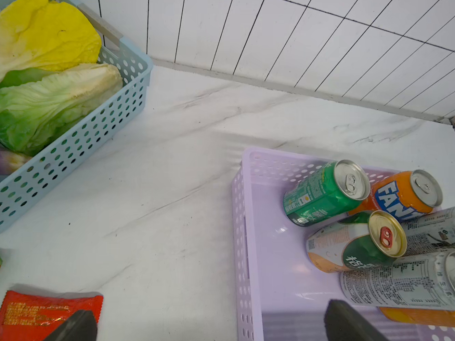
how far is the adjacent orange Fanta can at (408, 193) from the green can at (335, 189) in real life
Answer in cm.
approx 12.0 cm

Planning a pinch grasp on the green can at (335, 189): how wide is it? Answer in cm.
6.0 cm, roughly.

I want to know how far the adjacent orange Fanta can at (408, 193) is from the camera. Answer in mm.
I'd say 312 mm.

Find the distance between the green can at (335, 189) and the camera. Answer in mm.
Depth: 284 mm.

